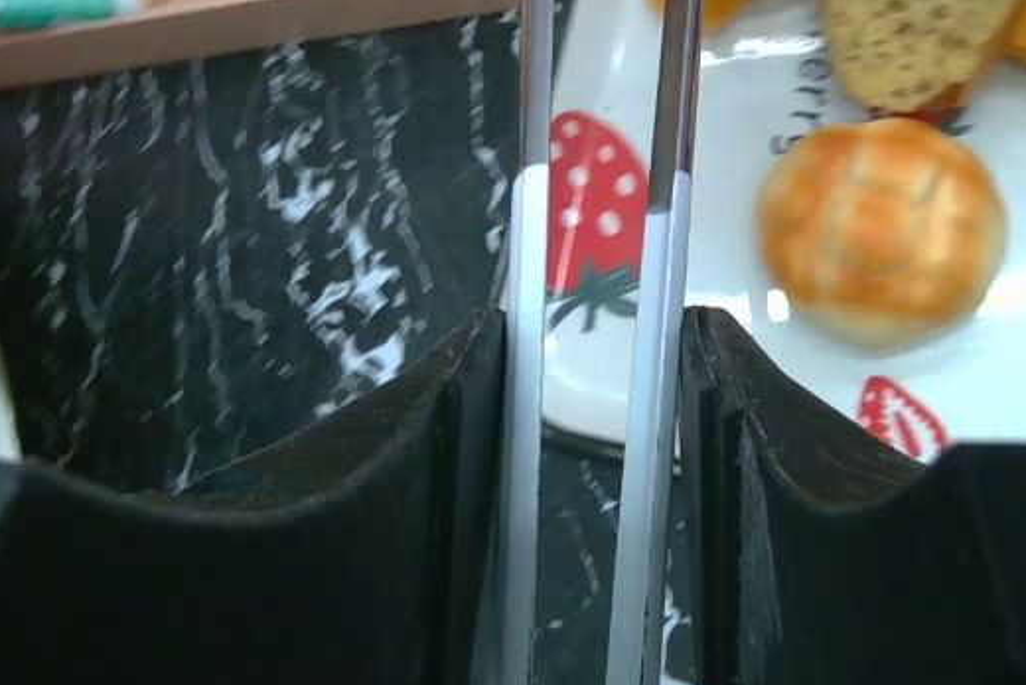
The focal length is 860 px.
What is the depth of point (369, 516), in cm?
6.9
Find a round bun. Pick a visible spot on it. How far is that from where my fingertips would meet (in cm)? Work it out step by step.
Where the fingertips would meet: pixel (594, 324), depth ≈ 14.9 cm
Round bun: pixel (882, 212), depth ≈ 26.5 cm
Forward = object depth − fingertip depth = 26.5 − 14.9 = 11.6 cm
Right of the fingertips ≈ 8.3 cm
Down from the fingertips ≈ -2.1 cm
Total distance = √(forward² + right² + down²) = √(11.6² + 8.3² + (-2.1)²) = 14.4 cm
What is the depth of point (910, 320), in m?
0.269
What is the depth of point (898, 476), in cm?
7.4
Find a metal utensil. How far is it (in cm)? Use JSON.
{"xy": [656, 376], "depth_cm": 13.3}
